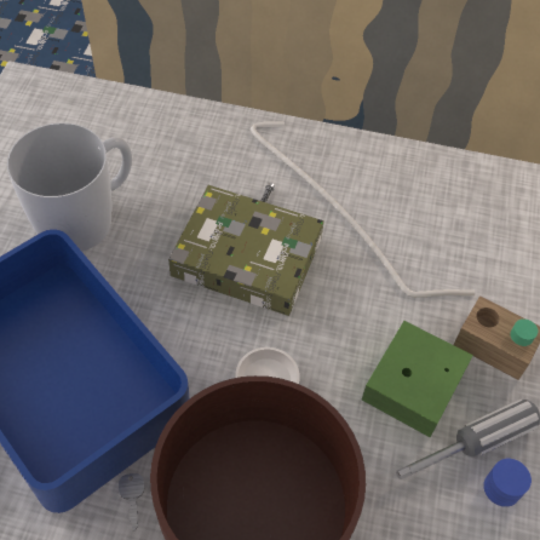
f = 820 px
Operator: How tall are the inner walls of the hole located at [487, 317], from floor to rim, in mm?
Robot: Around 15 mm.
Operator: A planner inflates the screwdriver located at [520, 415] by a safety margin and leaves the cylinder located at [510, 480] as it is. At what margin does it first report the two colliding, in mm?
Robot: Around 13 mm.
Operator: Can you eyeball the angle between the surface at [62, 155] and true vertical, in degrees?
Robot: Around 4°.
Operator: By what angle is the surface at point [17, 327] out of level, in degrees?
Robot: Around 0°.
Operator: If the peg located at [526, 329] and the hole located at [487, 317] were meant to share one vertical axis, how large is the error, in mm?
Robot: Around 32 mm.
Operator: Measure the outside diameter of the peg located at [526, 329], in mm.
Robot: Around 20 mm.
